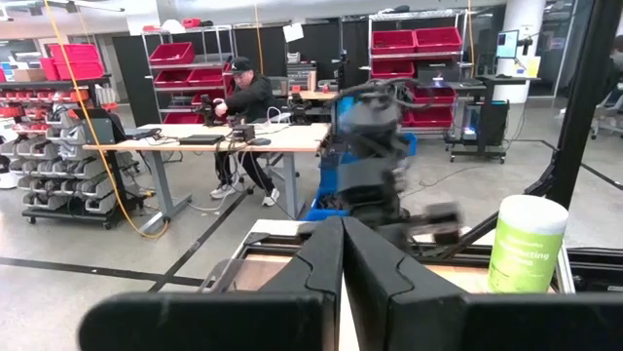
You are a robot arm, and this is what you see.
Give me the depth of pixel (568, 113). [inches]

23.8in

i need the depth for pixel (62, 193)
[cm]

267.5cm

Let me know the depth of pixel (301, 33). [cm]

482.1cm

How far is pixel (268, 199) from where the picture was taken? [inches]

124.0in

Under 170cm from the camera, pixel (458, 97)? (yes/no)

no

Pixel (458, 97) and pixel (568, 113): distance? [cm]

371.7cm

